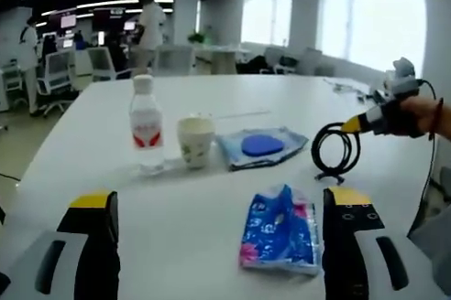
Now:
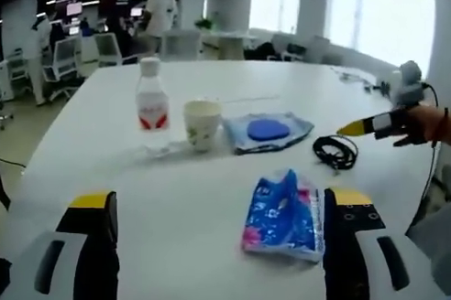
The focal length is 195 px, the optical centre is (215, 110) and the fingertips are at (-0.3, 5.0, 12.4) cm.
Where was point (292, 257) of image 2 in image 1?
[290, 272]
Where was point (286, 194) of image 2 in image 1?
[282, 209]
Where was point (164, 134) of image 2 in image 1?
[158, 152]
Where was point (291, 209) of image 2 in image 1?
[288, 224]
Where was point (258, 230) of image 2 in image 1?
[255, 246]
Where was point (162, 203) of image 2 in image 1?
[158, 221]
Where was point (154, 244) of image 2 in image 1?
[152, 261]
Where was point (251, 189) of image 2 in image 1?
[247, 206]
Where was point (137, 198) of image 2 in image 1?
[133, 216]
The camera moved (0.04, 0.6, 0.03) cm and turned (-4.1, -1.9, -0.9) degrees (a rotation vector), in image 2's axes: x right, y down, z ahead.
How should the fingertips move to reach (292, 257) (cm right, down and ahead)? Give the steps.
Match in image 1: (290, 272)
Lens distortion: too large to triangulate
Depth by eye ≈ 17.5 cm
Right of the camera ≈ 9.5 cm
Down from the camera ≈ 18.1 cm
Offset = (right, down, depth) − fingertips = (9.5, 18.1, 17.5) − (-0.3, 5.0, 12.4) = (9.8, 13.1, 5.1) cm
Is that point where the fingertips would close? no
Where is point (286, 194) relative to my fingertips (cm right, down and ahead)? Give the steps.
Match in image 1: (282, 209)
Lens distortion: too large to triangulate
Depth by eye ≈ 25.2 cm
Right of the camera ≈ 10.3 cm
Down from the camera ≈ 12.2 cm
Offset = (right, down, depth) − fingertips = (10.3, 12.2, 25.2) − (-0.3, 5.0, 12.4) = (10.6, 7.2, 12.8) cm
Is that point where the fingertips would close? no
